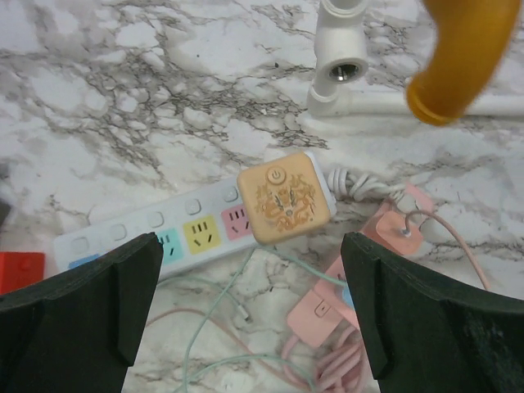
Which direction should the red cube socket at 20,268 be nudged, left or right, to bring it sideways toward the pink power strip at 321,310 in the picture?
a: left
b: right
b

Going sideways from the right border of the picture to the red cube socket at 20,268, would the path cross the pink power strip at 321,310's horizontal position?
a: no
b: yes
b

